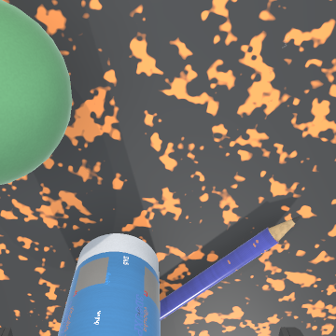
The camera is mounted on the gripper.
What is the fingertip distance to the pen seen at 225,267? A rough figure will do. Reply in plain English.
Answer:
Straight-line range from the fingertips to the pen seen at 225,267: 0.08 meters.
